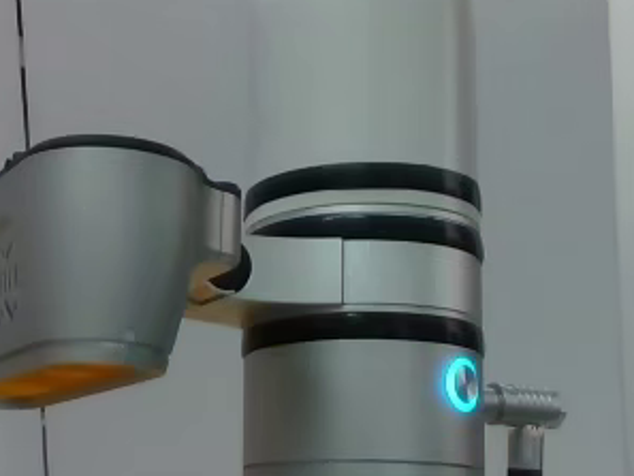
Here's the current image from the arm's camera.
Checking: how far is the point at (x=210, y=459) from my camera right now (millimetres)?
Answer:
Roughly 879 mm
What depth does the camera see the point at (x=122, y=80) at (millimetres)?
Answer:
Roughly 914 mm
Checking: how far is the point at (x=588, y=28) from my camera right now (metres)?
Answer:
Roughly 0.838 m
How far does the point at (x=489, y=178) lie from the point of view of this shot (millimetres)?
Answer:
Roughly 845 mm
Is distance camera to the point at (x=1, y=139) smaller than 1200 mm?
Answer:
Yes
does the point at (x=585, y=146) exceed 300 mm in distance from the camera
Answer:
Yes
